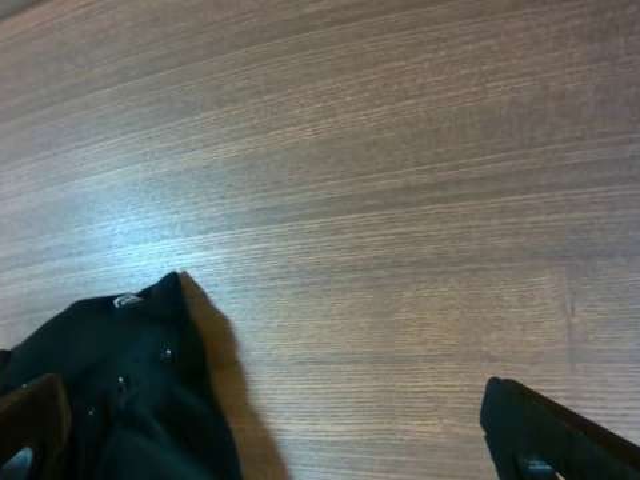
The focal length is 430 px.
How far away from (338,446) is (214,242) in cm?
16.7

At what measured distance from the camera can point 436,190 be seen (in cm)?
28.0

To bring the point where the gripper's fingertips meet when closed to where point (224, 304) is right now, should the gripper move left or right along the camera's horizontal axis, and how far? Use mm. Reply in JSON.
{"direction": "left", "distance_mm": 63}

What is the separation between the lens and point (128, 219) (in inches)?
13.32

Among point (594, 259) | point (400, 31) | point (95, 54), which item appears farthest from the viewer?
point (95, 54)

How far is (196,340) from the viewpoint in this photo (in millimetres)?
314

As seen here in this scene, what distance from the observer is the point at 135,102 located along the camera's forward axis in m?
0.338

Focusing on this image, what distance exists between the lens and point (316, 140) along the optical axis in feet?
0.984

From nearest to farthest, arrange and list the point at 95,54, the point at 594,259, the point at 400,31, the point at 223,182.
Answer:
the point at 594,259, the point at 400,31, the point at 223,182, the point at 95,54

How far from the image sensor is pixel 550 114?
0.265 metres

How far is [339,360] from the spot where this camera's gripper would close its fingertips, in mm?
207

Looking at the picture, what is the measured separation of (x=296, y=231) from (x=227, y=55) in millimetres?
143

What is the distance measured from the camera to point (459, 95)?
27.8 cm

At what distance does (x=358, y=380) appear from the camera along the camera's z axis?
0.956 feet

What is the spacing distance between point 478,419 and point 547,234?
0.392 feet

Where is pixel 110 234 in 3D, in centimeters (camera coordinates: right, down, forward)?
(-17.3, -0.5, 34.3)

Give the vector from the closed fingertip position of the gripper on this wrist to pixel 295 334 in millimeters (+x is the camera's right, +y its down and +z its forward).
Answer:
(-10, 31, 208)

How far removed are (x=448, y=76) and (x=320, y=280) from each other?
15.5cm

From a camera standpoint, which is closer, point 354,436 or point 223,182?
point 354,436

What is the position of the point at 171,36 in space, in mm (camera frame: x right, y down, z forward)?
(-117, -160, 330)

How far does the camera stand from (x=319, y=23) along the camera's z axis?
0.300 meters

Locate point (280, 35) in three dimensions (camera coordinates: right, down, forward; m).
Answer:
(-0.029, -0.147, 0.307)

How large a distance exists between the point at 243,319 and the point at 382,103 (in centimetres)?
17.8

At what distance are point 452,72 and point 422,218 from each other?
0.093 m

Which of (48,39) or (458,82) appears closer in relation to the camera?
(458,82)

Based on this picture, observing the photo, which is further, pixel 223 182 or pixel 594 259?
pixel 223 182

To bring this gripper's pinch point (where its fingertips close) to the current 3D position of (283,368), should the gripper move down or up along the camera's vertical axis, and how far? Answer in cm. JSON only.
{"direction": "down", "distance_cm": 5.6}
